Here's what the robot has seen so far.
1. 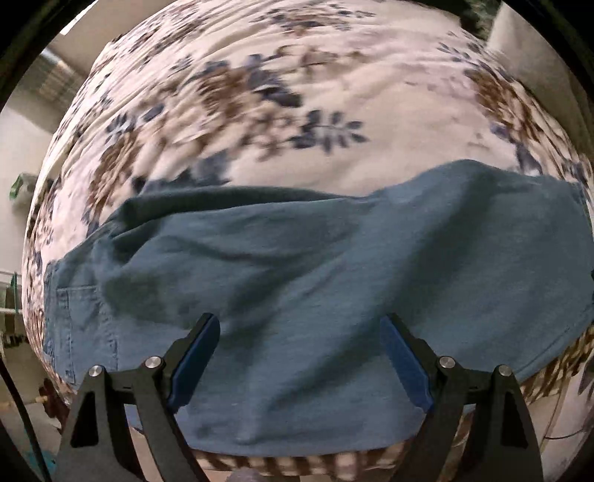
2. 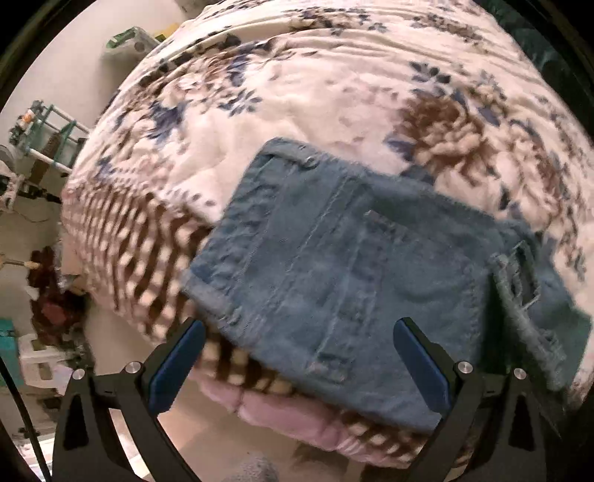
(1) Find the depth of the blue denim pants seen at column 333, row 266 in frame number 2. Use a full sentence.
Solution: The camera is separated from the blue denim pants seen at column 333, row 266 in frame number 2 by 17.7 cm.
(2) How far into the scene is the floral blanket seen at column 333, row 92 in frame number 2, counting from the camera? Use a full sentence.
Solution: The distance between the lens and the floral blanket seen at column 333, row 92 in frame number 2 is 23.7 cm.
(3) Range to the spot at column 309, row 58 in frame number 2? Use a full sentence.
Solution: The camera is separated from the spot at column 309, row 58 in frame number 2 by 25.7 cm.
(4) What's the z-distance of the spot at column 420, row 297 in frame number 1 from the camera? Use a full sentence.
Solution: Relative to the camera, the spot at column 420, row 297 in frame number 1 sits at a depth of 14.1 cm.
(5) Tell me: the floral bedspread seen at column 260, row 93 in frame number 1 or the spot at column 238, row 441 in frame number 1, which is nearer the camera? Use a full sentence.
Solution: In the comparison between the floral bedspread seen at column 260, row 93 in frame number 1 and the spot at column 238, row 441 in frame number 1, the closer to the camera is the spot at column 238, row 441 in frame number 1.
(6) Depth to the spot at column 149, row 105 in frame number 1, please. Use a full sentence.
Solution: The spot at column 149, row 105 in frame number 1 has a depth from the camera of 26.2 cm.
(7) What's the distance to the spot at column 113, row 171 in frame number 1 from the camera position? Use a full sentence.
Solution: In camera coordinates, the spot at column 113, row 171 in frame number 1 has a depth of 24.6 cm.
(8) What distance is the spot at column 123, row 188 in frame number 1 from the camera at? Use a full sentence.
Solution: From the look of it, the spot at column 123, row 188 in frame number 1 is 23.2 cm from the camera.
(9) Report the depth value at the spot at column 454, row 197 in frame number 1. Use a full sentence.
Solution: The camera sees the spot at column 454, row 197 in frame number 1 at a depth of 14.5 cm.
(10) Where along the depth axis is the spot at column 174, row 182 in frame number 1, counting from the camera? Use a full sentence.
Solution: The spot at column 174, row 182 in frame number 1 lies at roughly 21.6 cm from the camera.
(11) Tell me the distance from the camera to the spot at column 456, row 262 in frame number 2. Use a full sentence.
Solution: The spot at column 456, row 262 in frame number 2 lies at roughly 17.3 cm from the camera.
